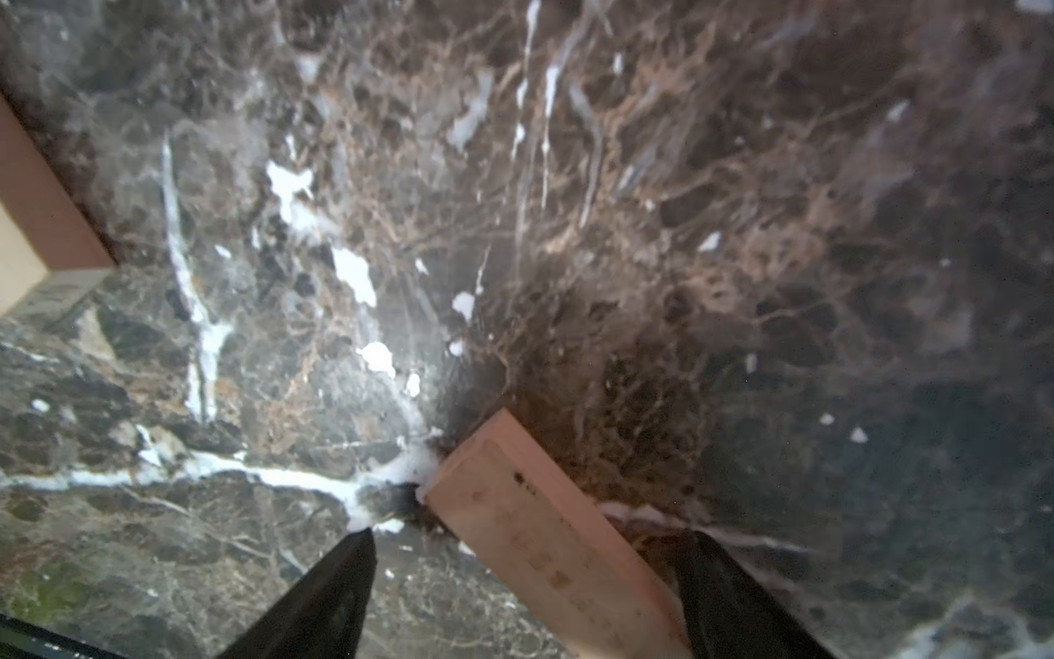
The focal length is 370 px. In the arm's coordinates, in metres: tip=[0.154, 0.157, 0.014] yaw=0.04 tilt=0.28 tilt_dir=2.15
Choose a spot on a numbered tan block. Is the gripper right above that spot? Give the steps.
Numbered tan block: pixel (548, 530)
Spot straight below the gripper: (524, 549)
Error right in the picture ≈ 0.006 m
Error up in the picture ≈ 0.011 m
Picture right, in the arm's axes = (cos(yaw), sin(yaw)) = (cos(0.04), sin(0.04)) = (0.999, 0.040)
Picture up, in the arm's axes = (-sin(yaw), cos(yaw)) = (-0.040, 0.999)
Move = error right × picture right + error up × picture up = 0.006 × (0.999, 0.040) + 0.011 × (-0.040, 0.999) = (0.006, 0.011) m
New position = tip + move = (0.154, 0.157) + (0.006, 0.011) = (0.160, 0.168) m
Distance to move = √(0.006² + 0.011²) = 0.013 m
Lined up (within 0.02 m)? 0.013 < 0.02, so yes
